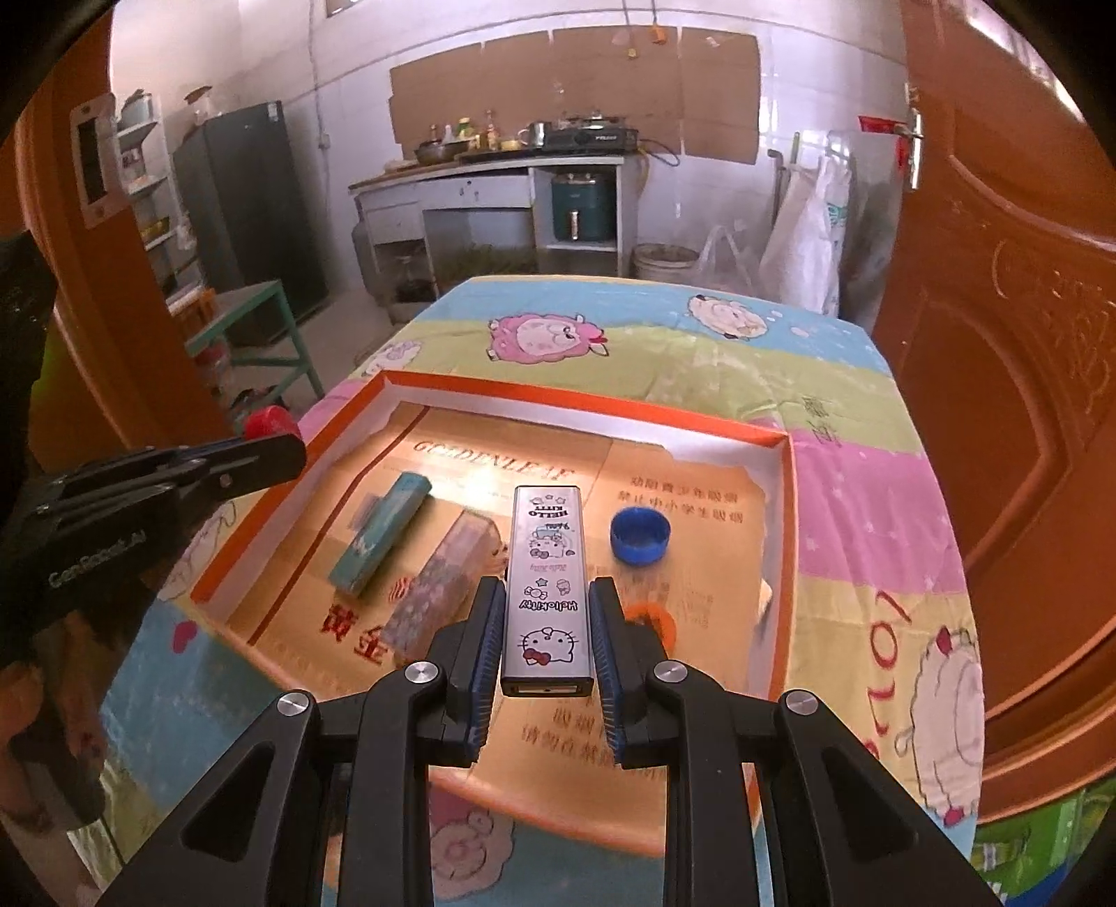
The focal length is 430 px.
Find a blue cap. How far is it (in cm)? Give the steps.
Position in the image: (641, 530)
Edge pixels: (610, 536), (669, 536)
Size in the image = 669 - 610 = 59 px
Actual size ≈ 3.0 cm
Depth = focal length × actual size / size in the image = 430 × 3.0 / 59 = 21.9 cm
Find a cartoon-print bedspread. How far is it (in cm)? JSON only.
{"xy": [881, 631], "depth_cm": 17.2}
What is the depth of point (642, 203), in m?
1.59
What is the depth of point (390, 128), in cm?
163.8
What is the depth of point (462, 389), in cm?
30.5
